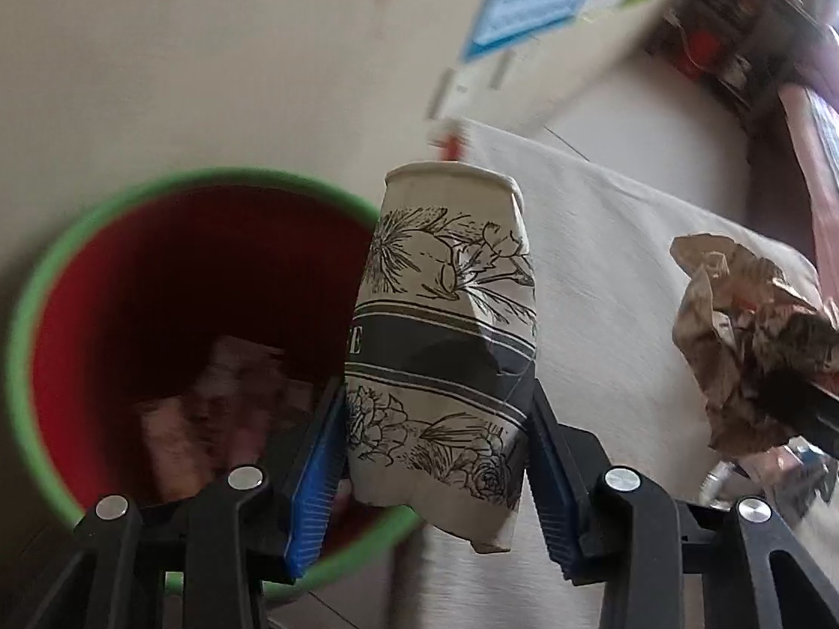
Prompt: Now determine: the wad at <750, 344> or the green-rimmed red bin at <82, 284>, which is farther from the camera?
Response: green-rimmed red bin

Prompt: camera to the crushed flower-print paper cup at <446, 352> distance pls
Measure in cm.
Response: 9.7

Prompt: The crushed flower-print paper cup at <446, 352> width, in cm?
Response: 4.3

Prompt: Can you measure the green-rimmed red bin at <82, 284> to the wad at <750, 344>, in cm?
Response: 33.3

